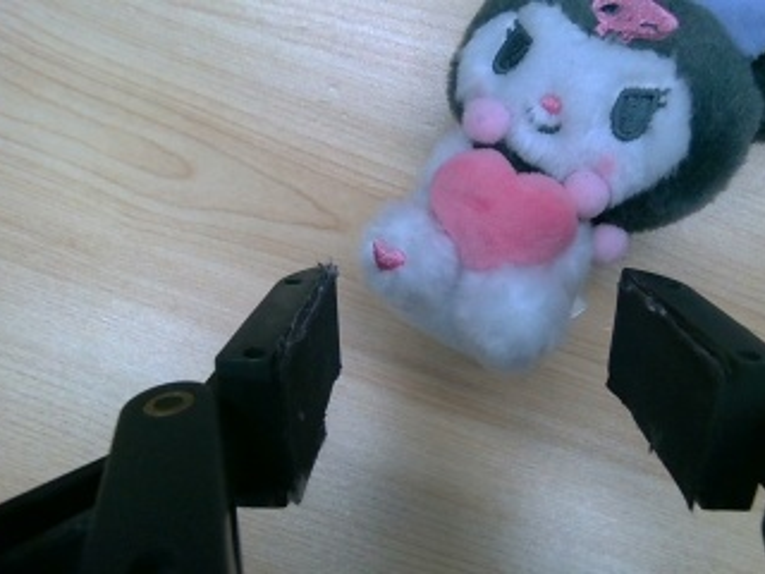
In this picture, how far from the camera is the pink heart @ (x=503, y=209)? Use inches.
Approximately 4 inches.
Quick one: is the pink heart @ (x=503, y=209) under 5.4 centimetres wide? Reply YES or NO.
YES.
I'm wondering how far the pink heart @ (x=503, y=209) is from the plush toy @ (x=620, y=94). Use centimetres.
Just about 4 centimetres.
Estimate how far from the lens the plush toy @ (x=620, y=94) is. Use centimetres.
About 11 centimetres from the camera.
